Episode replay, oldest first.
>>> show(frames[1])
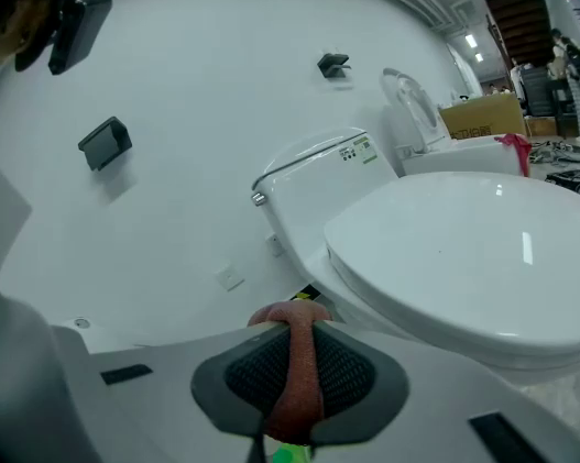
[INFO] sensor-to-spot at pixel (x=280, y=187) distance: 15.1 inches.
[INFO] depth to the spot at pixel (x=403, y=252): 6.0 inches.
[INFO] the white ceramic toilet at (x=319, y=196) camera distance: 15.9 inches.
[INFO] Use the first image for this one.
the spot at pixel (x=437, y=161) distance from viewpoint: 23.7 inches.
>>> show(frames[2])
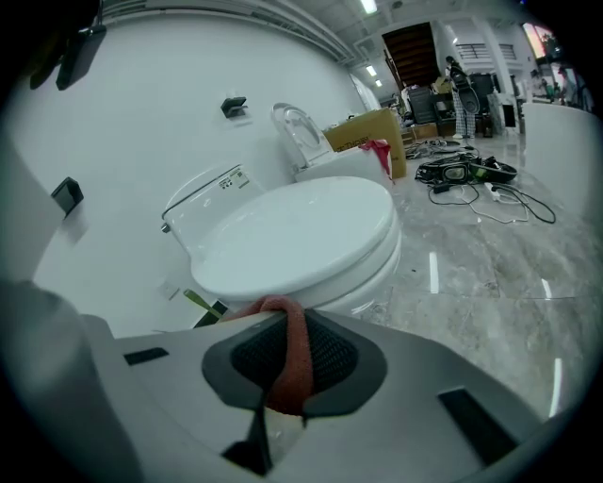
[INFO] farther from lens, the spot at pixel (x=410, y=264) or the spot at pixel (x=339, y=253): The spot at pixel (x=410, y=264).
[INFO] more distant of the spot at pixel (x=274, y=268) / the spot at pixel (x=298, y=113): The spot at pixel (x=298, y=113).
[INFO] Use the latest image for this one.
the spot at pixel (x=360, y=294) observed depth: 4.6 inches.
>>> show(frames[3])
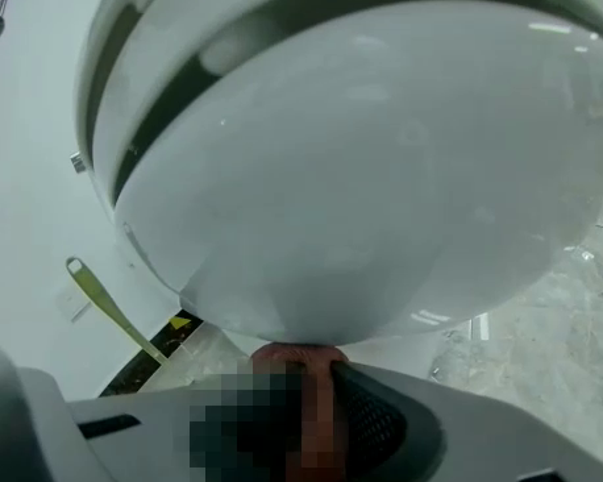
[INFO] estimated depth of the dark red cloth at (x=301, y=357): 4.0 inches.
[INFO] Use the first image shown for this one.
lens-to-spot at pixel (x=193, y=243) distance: 23.6 inches.
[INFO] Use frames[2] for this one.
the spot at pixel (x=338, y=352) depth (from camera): 2.5 inches.
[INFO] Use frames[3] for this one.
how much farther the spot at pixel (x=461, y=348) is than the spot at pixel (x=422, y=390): 8.2 inches.
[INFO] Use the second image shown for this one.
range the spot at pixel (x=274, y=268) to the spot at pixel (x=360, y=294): 3.1 inches.
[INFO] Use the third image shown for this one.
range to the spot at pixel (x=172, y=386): 17.5 inches.
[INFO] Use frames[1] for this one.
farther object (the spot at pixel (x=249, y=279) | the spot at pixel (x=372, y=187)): The spot at pixel (x=249, y=279).
